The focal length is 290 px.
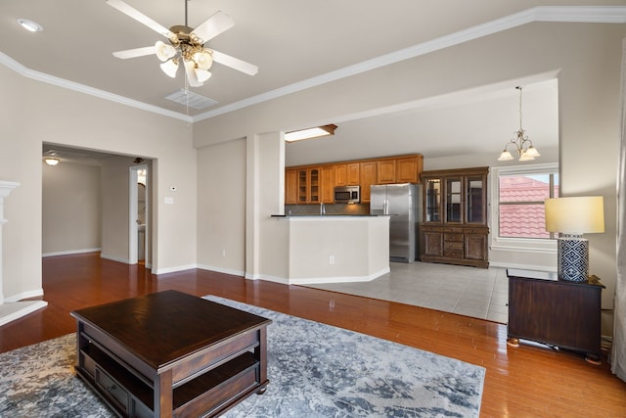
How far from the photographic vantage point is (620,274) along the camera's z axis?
6.87 ft

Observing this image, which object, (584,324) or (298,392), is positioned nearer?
(298,392)

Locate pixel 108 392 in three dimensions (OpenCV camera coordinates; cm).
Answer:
(-126, 112, 178)

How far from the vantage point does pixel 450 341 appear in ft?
8.46

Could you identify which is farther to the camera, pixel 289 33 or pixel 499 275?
pixel 499 275

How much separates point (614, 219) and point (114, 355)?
12.4 feet

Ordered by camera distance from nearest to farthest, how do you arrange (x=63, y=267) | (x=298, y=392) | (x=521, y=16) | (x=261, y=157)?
(x=298, y=392) < (x=521, y=16) < (x=261, y=157) < (x=63, y=267)

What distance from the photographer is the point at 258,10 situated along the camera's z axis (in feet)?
8.84

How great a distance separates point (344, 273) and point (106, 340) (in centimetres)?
336

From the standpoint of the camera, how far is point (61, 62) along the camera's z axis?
3615 millimetres

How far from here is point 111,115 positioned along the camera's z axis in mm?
4699

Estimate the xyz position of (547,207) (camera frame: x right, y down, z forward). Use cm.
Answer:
(198, -2, 246)

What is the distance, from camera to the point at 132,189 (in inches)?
253

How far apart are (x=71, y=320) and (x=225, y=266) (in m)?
2.52

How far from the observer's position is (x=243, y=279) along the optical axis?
4914mm

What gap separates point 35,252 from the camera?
399cm

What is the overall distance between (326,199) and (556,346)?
5809 mm

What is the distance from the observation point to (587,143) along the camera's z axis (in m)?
2.47

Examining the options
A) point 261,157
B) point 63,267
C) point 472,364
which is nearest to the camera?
point 472,364

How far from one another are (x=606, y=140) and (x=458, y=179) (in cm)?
394

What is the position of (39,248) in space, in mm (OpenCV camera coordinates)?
(-3800, 544, 4039)

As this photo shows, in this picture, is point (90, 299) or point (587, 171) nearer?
point (587, 171)

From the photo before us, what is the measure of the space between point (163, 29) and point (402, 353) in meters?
3.17
